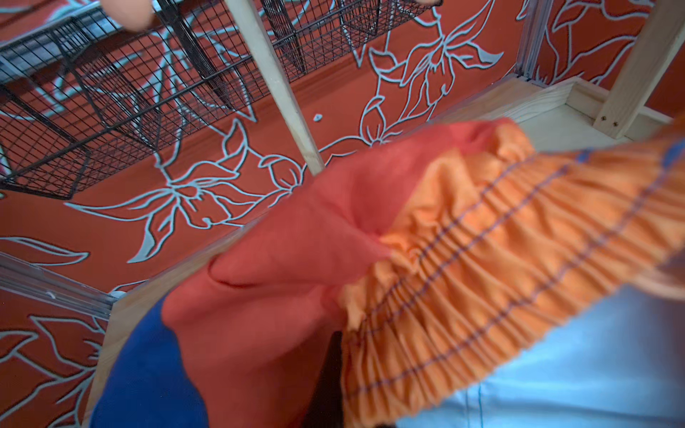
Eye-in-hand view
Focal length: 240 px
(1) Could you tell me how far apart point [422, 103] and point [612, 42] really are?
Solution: 37.7 cm
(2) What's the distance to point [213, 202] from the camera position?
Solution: 52.8 cm
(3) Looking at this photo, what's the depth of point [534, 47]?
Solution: 60.7 cm
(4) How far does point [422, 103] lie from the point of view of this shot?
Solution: 59.5 cm
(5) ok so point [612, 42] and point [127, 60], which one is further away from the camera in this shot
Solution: point [612, 42]
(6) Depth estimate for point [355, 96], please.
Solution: 51.8 cm
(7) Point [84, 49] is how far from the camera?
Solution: 30.2 cm
